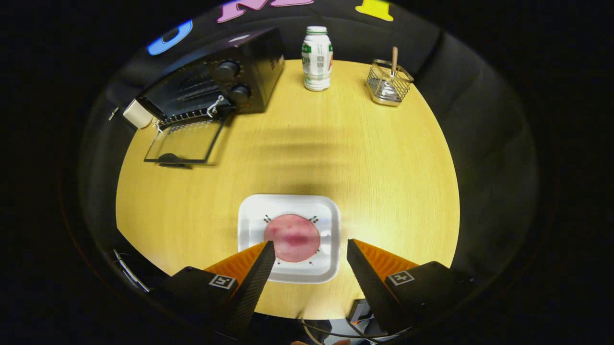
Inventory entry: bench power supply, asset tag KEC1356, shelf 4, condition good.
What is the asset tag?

KEC1356

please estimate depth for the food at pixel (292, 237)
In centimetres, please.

22.0 cm

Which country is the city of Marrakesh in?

Marrakesh is in Morocco.

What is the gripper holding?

Nothing

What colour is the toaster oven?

Black

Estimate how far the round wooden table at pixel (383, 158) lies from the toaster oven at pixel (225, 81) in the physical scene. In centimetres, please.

31.4 cm

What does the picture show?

A wide-angle view of a yellowish wooden table with a black toaster oven, a white bottle, a small wire basket and a white tray holding a round pink item, with two gripper fingers in front.

